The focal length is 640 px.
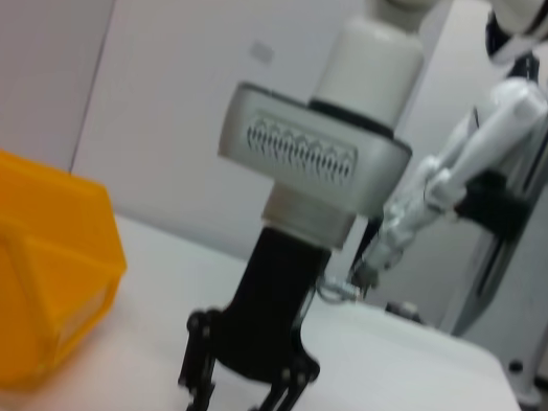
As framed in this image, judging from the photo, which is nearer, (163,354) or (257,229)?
(163,354)

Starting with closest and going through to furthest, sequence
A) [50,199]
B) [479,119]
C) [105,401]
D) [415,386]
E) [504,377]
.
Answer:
1. [105,401]
2. [50,199]
3. [415,386]
4. [504,377]
5. [479,119]

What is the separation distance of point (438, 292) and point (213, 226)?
1.858 m

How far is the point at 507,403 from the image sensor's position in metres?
0.644

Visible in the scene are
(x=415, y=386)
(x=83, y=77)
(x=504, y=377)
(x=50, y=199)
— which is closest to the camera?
(x=50, y=199)

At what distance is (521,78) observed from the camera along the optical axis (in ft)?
6.179

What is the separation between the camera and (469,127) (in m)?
1.983

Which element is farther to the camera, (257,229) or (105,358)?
(257,229)

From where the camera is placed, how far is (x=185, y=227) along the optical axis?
85.9 centimetres

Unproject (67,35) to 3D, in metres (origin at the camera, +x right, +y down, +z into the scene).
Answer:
(-0.234, -0.194, 0.731)

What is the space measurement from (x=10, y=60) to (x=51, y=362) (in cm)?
44.7

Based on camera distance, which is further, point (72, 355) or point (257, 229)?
point (257, 229)

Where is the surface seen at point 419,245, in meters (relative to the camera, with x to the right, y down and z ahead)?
(0.573, 0.157, 2.517)

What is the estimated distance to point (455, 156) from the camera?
199.0 centimetres

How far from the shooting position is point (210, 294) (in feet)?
2.222

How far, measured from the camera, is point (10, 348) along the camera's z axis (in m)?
0.387

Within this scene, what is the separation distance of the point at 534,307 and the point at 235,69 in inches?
58.26

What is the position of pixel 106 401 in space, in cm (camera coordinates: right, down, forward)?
(-11.4, 13.3, 43.2)

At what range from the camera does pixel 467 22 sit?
233.4cm

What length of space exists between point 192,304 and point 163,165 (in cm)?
26.8

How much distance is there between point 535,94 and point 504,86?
4.95 inches

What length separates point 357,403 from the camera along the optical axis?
1.781 feet

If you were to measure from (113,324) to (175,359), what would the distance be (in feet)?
0.217
